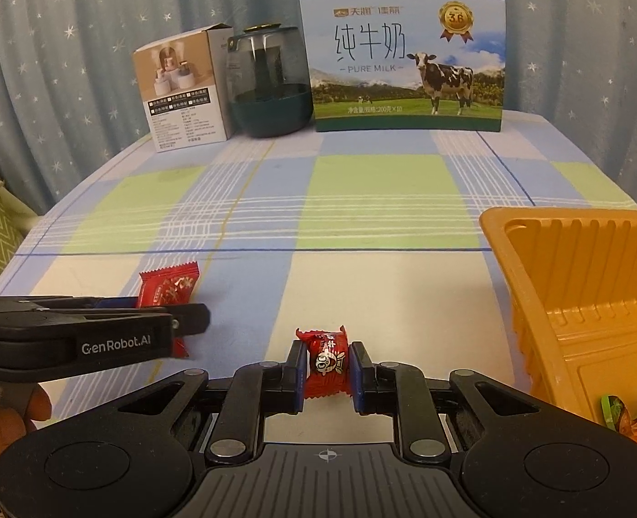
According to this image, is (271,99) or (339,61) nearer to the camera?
(339,61)

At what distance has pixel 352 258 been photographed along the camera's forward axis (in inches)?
9.96

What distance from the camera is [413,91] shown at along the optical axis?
1.344ft

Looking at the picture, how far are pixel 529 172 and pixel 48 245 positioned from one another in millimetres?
592

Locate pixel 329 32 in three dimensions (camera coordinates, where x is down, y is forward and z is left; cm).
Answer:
(-29.6, 37.5, -1.2)

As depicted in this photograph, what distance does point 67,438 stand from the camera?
1.89 inches

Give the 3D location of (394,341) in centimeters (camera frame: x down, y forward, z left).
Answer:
(4.8, 19.4, -4.5)

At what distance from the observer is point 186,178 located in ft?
1.33

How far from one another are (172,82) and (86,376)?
0.43 m

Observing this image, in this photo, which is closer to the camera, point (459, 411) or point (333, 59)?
point (459, 411)

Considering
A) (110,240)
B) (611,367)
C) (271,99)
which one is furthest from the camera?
(271,99)

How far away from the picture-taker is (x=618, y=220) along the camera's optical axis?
15.5 cm

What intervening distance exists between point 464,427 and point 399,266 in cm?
17.7

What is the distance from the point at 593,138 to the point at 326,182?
662mm

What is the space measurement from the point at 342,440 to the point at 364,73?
42.5cm

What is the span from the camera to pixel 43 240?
352 millimetres

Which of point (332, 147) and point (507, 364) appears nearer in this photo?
point (507, 364)

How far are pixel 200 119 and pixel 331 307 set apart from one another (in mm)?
401

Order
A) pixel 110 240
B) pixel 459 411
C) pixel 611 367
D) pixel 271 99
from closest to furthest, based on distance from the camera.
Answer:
pixel 459 411, pixel 611 367, pixel 110 240, pixel 271 99

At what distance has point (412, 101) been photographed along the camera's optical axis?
419 mm

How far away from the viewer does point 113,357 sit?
4.23 inches

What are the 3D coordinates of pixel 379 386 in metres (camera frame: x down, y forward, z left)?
(0.038, 0.095, -0.018)

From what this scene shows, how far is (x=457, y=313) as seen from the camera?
0.665 feet
